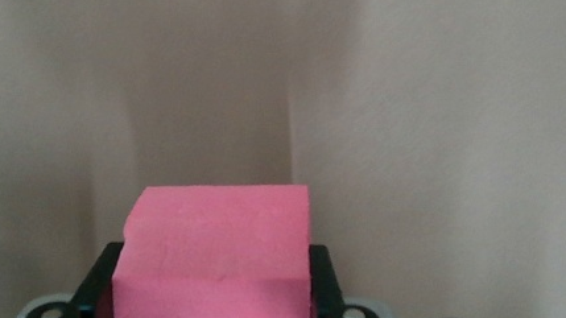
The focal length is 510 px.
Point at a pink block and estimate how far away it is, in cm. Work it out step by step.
Pixel: (210, 281)
Edge pixels: (114, 296), (309, 296)
Span in pixels = 309 − 114 = 195 px
Actual span ≈ 5.1 cm
Depth = focal length × actual span / span in pixels = 510 × 5.1 / 195 = 13.3 cm
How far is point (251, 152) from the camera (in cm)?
22.7
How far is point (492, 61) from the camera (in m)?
0.209
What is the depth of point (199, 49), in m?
0.219
